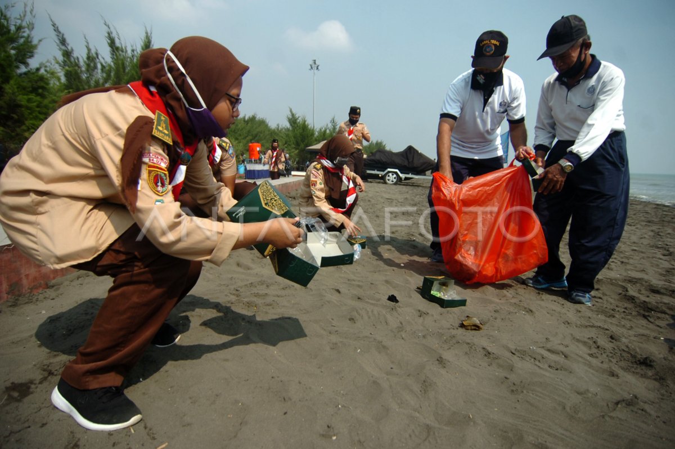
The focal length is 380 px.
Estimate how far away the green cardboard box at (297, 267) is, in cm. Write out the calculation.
Endpoints: (285, 248), (306, 287)
Physical span ≈ 21.2 cm
Span in pixels = sqrt((306 - 285)^2 + (287 - 248)^2) = 44 px
Depth = focal length * physical span / span in pixels = 380 * 21.2 / 44 = 183.1 cm
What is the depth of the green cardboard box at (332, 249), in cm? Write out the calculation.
Endpoints: (308, 248), (353, 248)
Physical span ≈ 35.4 cm
Span in pixels = 353 - 308 = 45 px
Depth = focal length * physical span / span in pixels = 380 * 35.4 / 45 = 298.9 cm
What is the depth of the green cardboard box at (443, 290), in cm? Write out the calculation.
Endpoints: (423, 297), (465, 297)
Physical span ≈ 30.7 cm
Span in pixels = 465 - 423 = 42 px
Depth = focal length * physical span / span in pixels = 380 * 30.7 / 42 = 277.8 cm
